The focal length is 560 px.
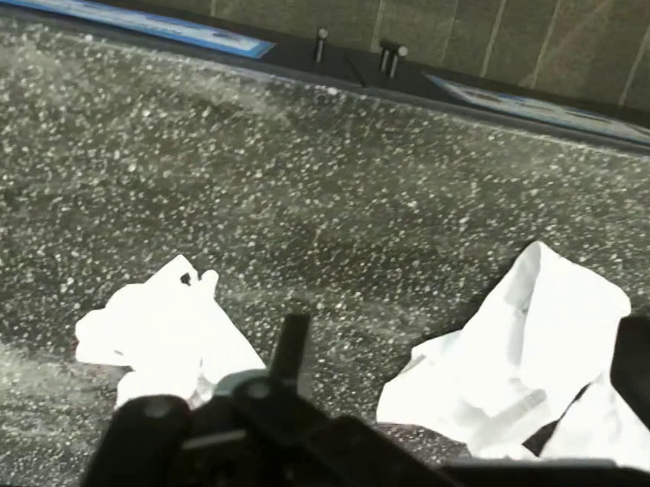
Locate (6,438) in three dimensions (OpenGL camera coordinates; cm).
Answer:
(-21.3, -13.1, -38.9)

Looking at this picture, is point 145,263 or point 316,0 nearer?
point 145,263

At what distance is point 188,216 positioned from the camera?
33.2cm

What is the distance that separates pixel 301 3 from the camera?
1.077 m

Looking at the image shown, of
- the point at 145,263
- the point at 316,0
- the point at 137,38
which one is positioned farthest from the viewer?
the point at 316,0

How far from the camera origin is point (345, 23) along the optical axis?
1.088 m

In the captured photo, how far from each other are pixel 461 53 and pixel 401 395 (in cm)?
90.5

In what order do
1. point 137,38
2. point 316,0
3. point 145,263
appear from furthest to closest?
1. point 316,0
2. point 145,263
3. point 137,38

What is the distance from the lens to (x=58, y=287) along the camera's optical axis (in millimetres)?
348

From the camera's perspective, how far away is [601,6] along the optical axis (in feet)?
3.509

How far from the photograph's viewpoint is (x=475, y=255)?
34.3 centimetres

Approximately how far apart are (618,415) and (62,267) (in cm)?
35.6

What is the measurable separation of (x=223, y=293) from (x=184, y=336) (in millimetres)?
35

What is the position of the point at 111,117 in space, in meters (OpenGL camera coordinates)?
(-0.114, 0.067, -0.311)

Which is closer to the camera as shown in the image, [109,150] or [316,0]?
[109,150]

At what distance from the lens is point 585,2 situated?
42.03 inches

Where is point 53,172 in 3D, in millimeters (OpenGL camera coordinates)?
(-149, 39, -322)

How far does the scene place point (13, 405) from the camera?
1.245ft

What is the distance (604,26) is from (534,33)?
138 mm

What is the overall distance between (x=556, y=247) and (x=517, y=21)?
2.910ft

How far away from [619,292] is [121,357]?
29.8 cm

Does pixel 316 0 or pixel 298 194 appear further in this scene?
pixel 316 0

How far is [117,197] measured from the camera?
32.8 centimetres
